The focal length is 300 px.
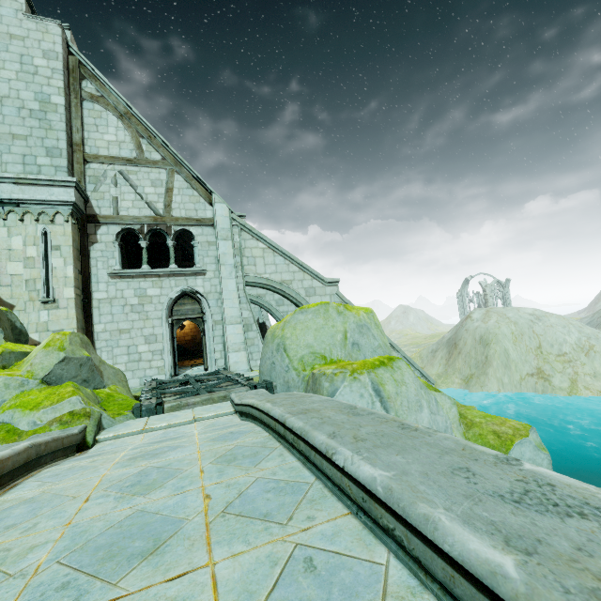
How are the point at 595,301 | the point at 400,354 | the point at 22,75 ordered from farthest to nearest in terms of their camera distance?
the point at 595,301
the point at 400,354
the point at 22,75

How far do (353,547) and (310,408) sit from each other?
1461mm

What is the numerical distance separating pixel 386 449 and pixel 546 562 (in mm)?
896

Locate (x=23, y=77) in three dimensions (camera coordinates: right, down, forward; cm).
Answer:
(-952, -765, 1030)

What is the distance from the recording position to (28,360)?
6.45 m

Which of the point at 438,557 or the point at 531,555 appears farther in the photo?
the point at 438,557

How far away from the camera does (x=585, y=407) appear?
1047 inches

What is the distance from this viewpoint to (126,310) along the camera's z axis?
36.6ft

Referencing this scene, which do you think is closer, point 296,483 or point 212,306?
point 296,483

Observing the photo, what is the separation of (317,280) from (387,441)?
12.2 metres

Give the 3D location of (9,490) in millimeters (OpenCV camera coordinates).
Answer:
(-2681, 1754, 2771)

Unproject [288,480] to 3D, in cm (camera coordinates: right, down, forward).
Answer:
(-9, 133, 222)

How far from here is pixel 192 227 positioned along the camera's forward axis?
40.4ft

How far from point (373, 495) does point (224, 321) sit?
10985mm

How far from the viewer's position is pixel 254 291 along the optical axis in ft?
58.4

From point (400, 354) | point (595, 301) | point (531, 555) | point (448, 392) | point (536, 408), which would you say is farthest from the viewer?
point (595, 301)

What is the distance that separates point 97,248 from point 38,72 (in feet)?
20.6

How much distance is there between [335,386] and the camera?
5.63 metres

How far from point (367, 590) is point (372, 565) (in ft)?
0.42

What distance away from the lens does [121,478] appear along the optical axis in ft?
8.79

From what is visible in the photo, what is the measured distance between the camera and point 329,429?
86.0 inches

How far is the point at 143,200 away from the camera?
11781 millimetres

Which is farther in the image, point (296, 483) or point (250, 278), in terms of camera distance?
point (250, 278)
